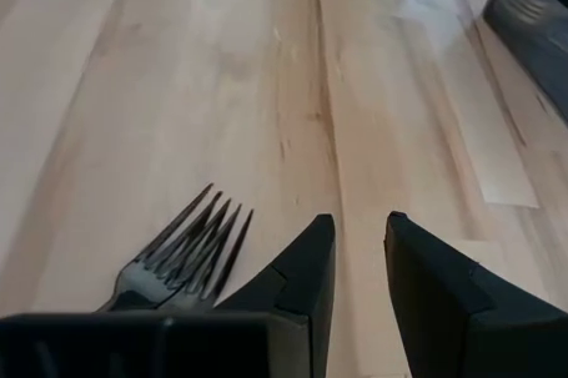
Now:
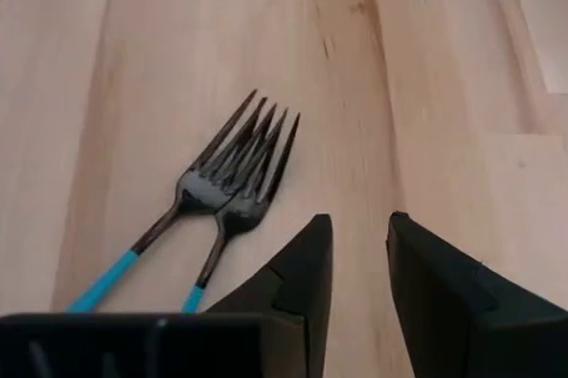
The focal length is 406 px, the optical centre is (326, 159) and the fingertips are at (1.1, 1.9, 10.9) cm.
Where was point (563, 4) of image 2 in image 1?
[494, 127]
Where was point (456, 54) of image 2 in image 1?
[403, 163]
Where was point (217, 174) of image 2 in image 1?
[164, 265]
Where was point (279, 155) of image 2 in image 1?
[230, 247]
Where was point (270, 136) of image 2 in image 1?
[222, 229]
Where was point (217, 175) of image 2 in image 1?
[164, 266]
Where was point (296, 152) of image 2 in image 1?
[247, 245]
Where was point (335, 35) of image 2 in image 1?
[292, 139]
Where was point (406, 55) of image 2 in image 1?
[357, 161]
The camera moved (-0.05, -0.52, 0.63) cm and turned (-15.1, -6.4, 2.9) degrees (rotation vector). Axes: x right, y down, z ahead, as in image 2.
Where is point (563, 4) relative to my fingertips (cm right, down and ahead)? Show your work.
Match in image 1: (494, 127)
Lens distortion: small
With the camera's turn undone = (494, 127) rotated by (15.1, 6.4, -2.9) degrees = (558, -2)
Shift in y = -2 − 4 = -6 px, too small to triangulate
Depth by eye ≈ 25.2 cm
Right of the camera ≈ 14.9 cm
Down from the camera ≈ -9.8 cm
Offset = (right, down, depth) − fingertips = (14.9, -9.8, 25.2) − (1.1, 1.9, 10.9) = (13.8, -11.7, 14.3) cm
Would the fingertips close on that exact spot? no
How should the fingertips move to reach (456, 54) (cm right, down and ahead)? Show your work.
Match in image 1: (403, 163)
Lens distortion: small
With the camera's turn undone = (403, 163) rotated by (15.1, 6.4, -2.9) degrees = (452, 47)
Shift in y = 47 − 54 = -7 px, too small to triangulate
Depth by eye ≈ 22.1 cm
Right of the camera = (x − centre x) × depth / focal length = (456 − 326) × 22.1 / 406 = 7.1 cm
Down from the camera = (y − centre y) × depth / focal length = (54 − 159) × 22.1 / 406 = -5.7 cm
Offset = (right, down, depth) − fingertips = (7.1, -5.7, 22.1) − (1.1, 1.9, 10.9) = (6.0, -7.6, 11.2) cm
Would the fingertips close on that exact spot? no
